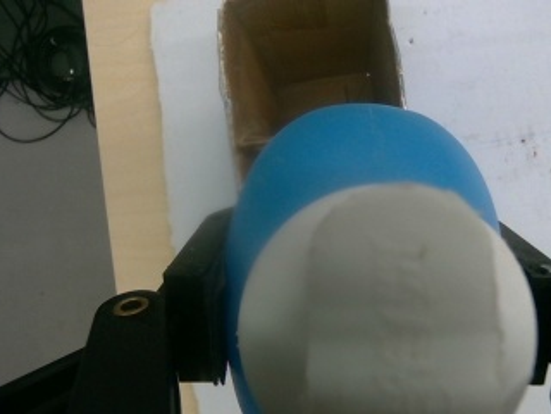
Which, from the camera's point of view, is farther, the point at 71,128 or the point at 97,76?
the point at 71,128

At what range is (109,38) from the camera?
0.459 metres

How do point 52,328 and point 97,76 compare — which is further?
point 52,328

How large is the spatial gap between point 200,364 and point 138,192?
39.8 centimetres

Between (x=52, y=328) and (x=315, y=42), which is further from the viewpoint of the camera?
(x=52, y=328)

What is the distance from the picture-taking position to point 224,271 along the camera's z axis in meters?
0.083

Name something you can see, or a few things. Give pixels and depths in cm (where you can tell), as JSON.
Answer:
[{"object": "box", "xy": [307, 59], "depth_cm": 33.3}, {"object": "bottle", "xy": [359, 173]}]

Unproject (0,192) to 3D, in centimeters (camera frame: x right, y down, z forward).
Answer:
(-86.6, -4.6, 126.5)

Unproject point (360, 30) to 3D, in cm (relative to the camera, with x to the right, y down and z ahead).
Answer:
(6.7, -13.8, 28.7)

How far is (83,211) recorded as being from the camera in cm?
120.1

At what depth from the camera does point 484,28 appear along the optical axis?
1.166ft

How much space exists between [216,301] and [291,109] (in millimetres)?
333

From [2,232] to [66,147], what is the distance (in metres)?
0.344

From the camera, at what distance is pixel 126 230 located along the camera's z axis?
0.450 meters

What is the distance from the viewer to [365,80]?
37.4cm

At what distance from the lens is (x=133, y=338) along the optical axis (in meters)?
0.065

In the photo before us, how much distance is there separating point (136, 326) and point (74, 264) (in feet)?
4.236

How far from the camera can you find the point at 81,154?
1.204 metres
